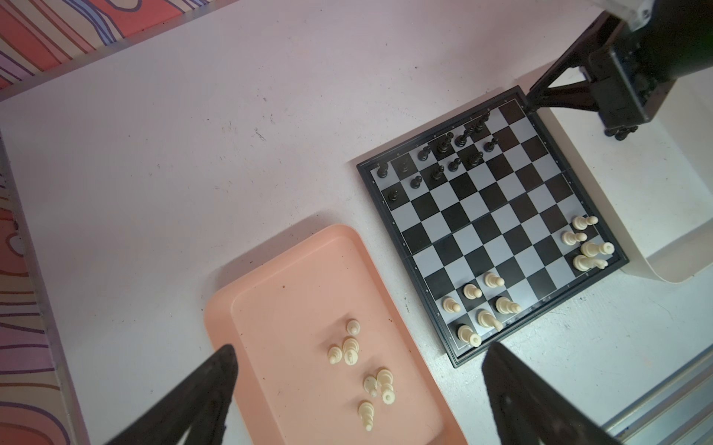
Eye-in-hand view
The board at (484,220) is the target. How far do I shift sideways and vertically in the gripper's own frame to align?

Shift 15.9 cm to the right and 5.0 cm down.

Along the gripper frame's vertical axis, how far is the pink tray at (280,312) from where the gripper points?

Move the gripper 14.1 cm down.

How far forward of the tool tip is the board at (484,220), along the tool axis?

About 21.1 cm.

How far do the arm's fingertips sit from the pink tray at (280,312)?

Around 23.3 cm, I'd say.

